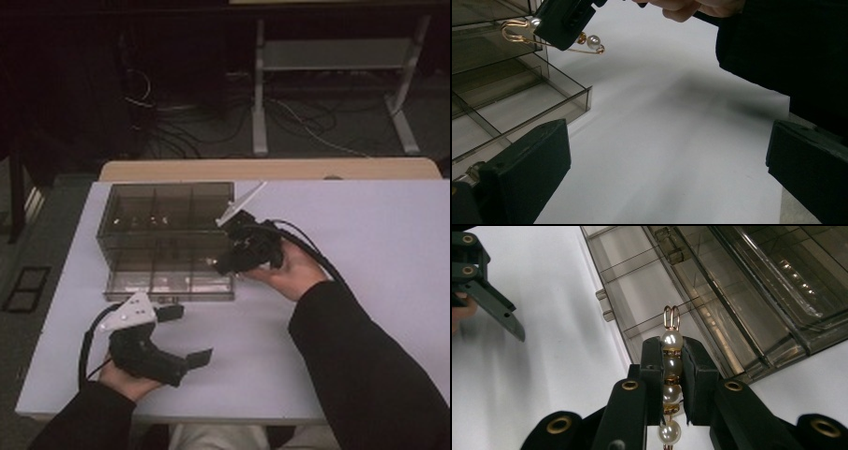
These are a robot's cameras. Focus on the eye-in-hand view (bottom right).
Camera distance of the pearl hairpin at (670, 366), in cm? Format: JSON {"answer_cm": 9.0}
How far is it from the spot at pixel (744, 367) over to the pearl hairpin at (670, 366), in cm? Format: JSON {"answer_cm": 6.7}
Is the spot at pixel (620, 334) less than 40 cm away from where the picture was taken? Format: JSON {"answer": true}
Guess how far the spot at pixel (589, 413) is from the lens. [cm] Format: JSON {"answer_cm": 17.6}
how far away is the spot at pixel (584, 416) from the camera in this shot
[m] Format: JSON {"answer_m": 0.176}
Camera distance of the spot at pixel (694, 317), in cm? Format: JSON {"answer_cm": 19.5}
